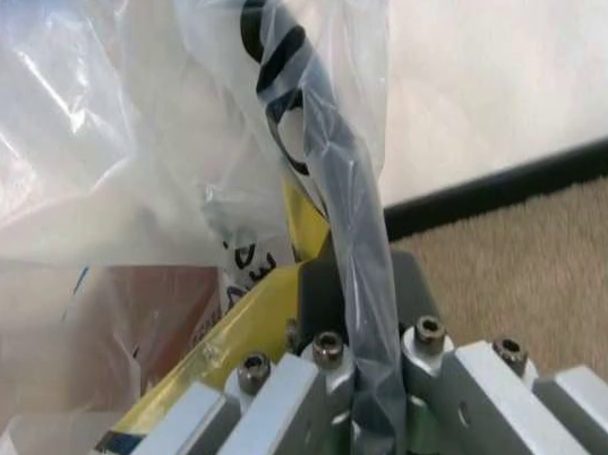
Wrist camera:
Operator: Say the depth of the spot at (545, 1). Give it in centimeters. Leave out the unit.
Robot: 38.0
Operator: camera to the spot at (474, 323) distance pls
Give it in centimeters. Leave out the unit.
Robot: 44.8
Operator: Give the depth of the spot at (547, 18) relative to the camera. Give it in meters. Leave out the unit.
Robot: 0.389
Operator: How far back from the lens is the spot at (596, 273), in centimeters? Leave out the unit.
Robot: 42.4
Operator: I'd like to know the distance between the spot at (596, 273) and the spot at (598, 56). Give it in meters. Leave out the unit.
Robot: 0.186
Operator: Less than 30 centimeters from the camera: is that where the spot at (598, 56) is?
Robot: No.
